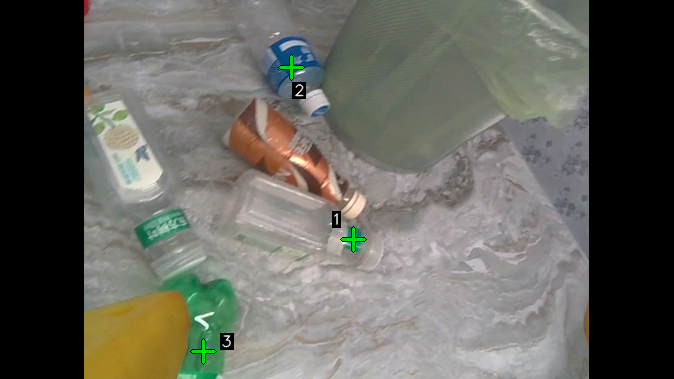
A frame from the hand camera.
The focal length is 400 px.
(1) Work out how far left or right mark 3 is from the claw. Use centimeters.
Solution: 12.9 to the left
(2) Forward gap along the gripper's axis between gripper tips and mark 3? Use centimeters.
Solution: 12.7
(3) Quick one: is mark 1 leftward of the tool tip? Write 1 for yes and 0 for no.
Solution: 1
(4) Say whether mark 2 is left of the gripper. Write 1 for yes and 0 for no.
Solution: 1
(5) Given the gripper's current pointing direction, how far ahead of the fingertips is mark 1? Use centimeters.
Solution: 26.1
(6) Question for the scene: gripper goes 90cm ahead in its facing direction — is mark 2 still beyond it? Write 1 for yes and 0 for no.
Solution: 0
